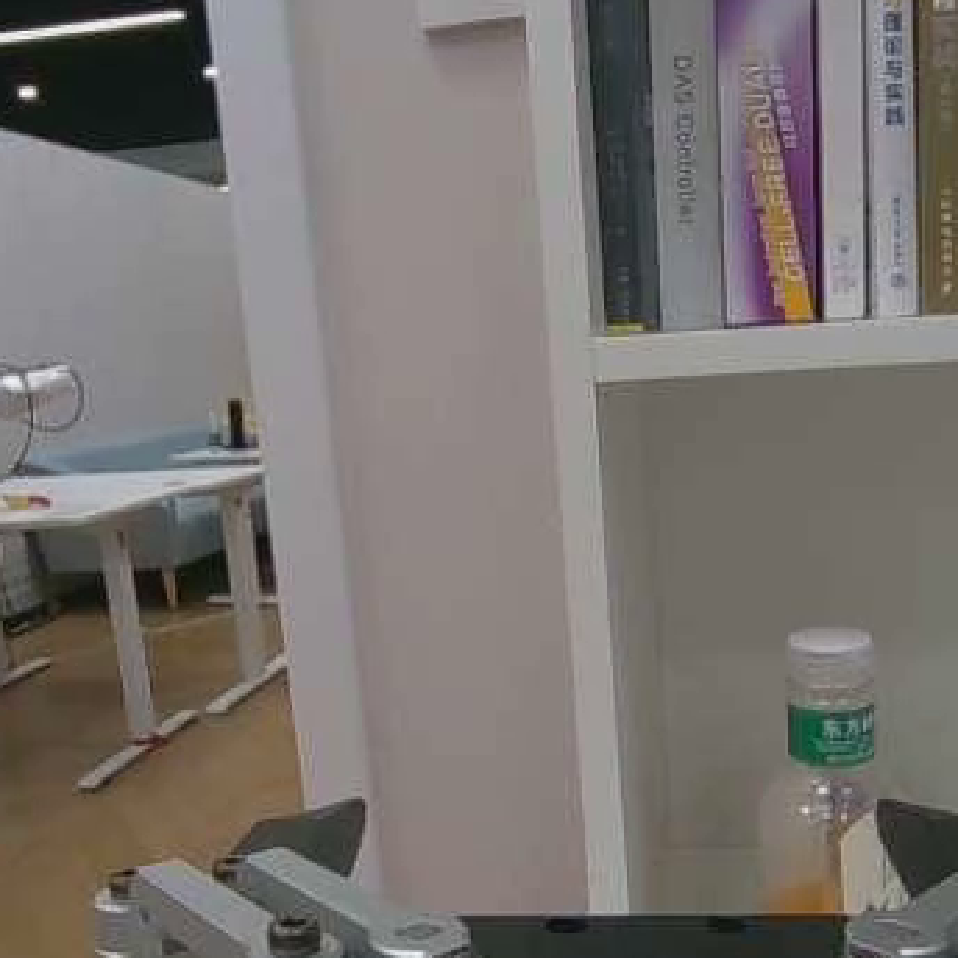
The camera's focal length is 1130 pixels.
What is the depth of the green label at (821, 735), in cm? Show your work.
Real span ≈ 3.7 cm
Edge pixels: (789, 735), (873, 735)
Span in the image = 873 − 789 = 84 px
Distance = focal length × real span / span in the image = 1130 × 3.7 / 84 = 49.8 cm
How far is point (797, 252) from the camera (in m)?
0.498
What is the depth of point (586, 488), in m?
0.468
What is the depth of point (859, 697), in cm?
50.3
